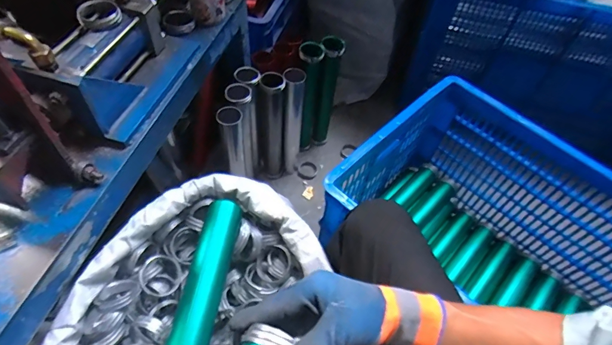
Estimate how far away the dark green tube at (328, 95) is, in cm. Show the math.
Edge pixels: (333, 35), (323, 143)
Actual size ≈ 31.6 cm
Apparent size = sqrt((333 - 323)^2 + (143 - 35)^2) = 108 px
Focal length ≈ 380 px
Depth = focal length * actual size / apparent size = 380 * 31.6 / 108 = 111.2 cm
